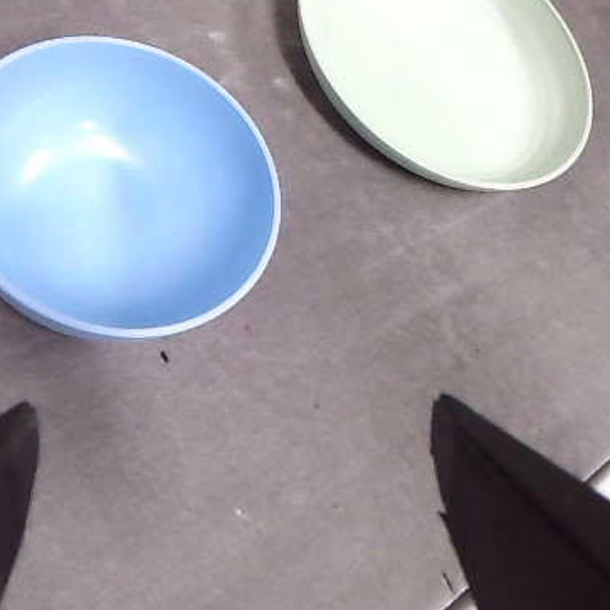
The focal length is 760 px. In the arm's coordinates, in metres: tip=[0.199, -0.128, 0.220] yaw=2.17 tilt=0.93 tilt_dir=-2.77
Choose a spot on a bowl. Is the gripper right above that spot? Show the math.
Bowl: pixel (110, 184)
Where the gripper would land: (84, 579)
Offset right in the image ≈ -0.007 m, ignoring height (the point only appears right of the landing spot because of the viewpoint)
Offset up in the image ≈ 0.167 m
Image right, in the arm's axes = (cos(yaw), sin(yaw)) = (cos(2.17), sin(2.17)) = (-0.564, 0.826)
Image up, in the arm's axes = (-sin(yaw), cos(yaw)) = (-0.826, -0.564)
Move = offset right · image right + offset up · image up = -0.007 · (-0.564, 0.826) + 0.167 · (-0.826, -0.564) = (-0.134, -0.100) m
Goal = tip + move = (0.199, -0.128) + (-0.134, -0.100) = (0.065, -0.228) m
Length of the move = √((-0.134)² + (-0.100)²) = 0.167 m
Lined up (within 0.02 m)? 0.167 ≥ 0.02, so no
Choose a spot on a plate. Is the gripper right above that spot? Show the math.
Plate: pixel (441, 47)
Where the gripper would land: (84, 579)
Offset right in the image ≈ 0.191 m
Offset up in the image ≈ 0.315 m
Image right, in the arm's axes = (cos(yaw), sin(yaw)) = (cos(2.17), sin(2.17)) = (-0.564, 0.826)
Image up, in the arm's axes = (-sin(yaw), cos(yaw)) = (-0.826, -0.564)
Move = offset right · image right + offset up · image up = 0.191 · (-0.564, 0.826) + 0.315 · (-0.826, -0.564) = (-0.368, -0.020) m
Goal = tip + move = (0.199, -0.128) + (-0.368, -0.020) = (-0.169, -0.148) m
Length of the move = √((-0.368)² + (-0.020)²) = 0.369 m
Lined up (within 0.02 m)? 0.369 ≥ 0.02, so no
